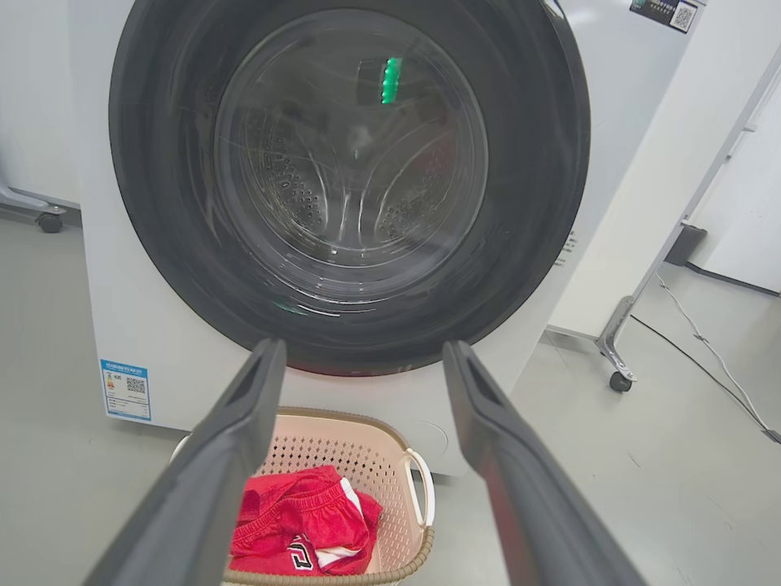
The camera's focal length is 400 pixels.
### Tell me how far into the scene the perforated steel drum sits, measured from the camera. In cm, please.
46.5

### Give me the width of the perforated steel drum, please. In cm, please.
29.4

